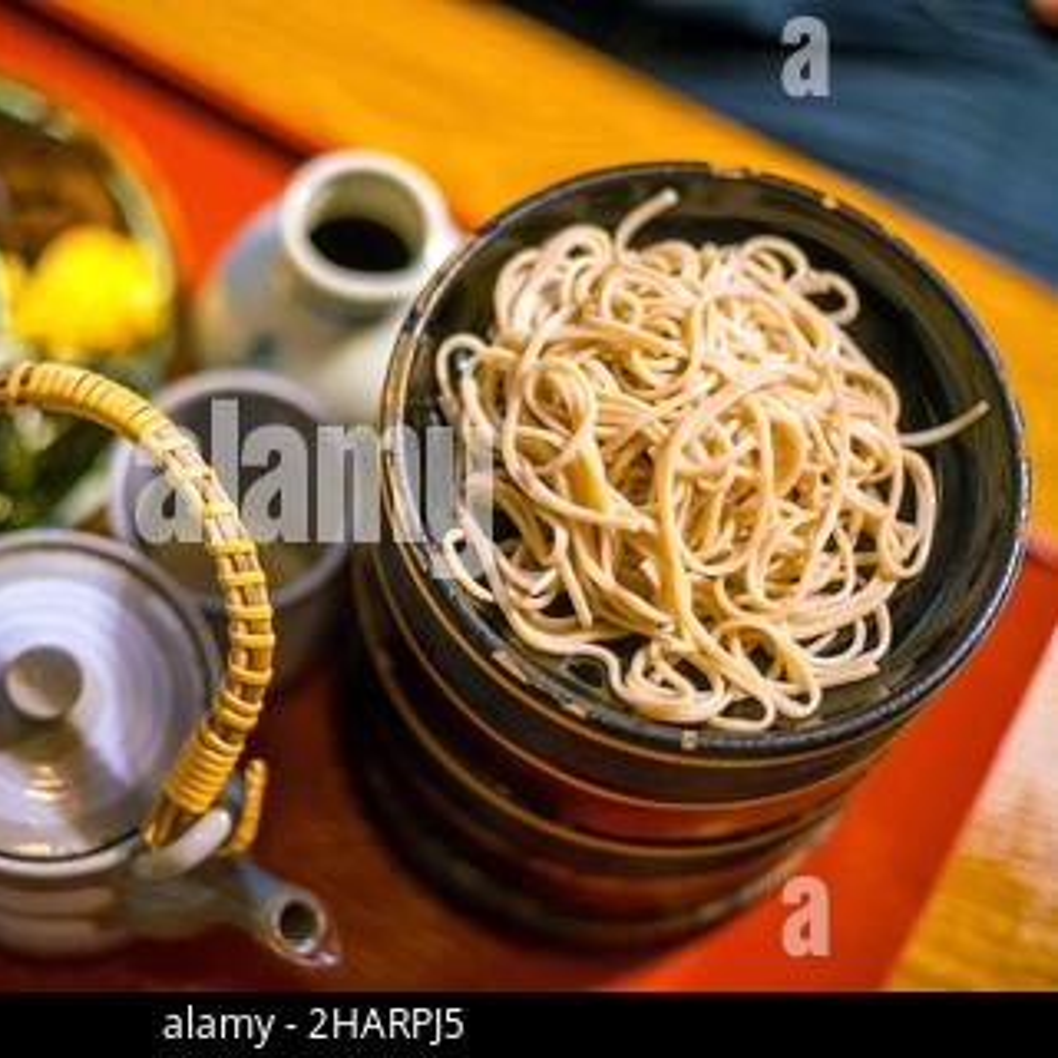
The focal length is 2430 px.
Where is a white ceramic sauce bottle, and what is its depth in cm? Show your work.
Pixel: (325, 279)
Edges: (256, 365), (414, 170)
Apparent size = sqrt((414 - 256)^2 + (365 - 170)^2) = 251 px
Physical size: about 6.5 cm
Depth = focal length * physical size / apparent size = 2430 * 6.5 / 251 = 62.9 cm
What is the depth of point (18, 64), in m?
0.727
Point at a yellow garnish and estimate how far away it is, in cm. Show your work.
Pixel: (87, 295)
Edges: (11, 312), (160, 282)
Apparent size = sqrt((160 - 11)^2 + (312 - 282)^2) = 152 px
Physical size: about 4.2 cm
Depth = focal length * physical size / apparent size = 2430 * 4.2 / 152 = 67.1 cm
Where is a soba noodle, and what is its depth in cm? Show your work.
Pixel: (689, 471)
Edges: (517, 259), (848, 682)
Apparent size = sqrt((848 - 517)^2 + (682 - 259)^2) = 537 px
Physical size: about 11.9 cm
Depth = focal length * physical size / apparent size = 2430 * 11.9 / 537 = 53.8 cm
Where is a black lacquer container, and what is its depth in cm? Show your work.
Pixel: (550, 725)
Edges: (477, 904), (894, 236)
Apparent size = sqrt((894 - 477)^2 + (904 - 236)^2) = 787 px
Physical size: about 17.9 cm
Depth = focal length * physical size / apparent size = 2430 * 17.9 / 787 = 55.3 cm
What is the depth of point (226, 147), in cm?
71.6
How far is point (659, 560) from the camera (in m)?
0.525
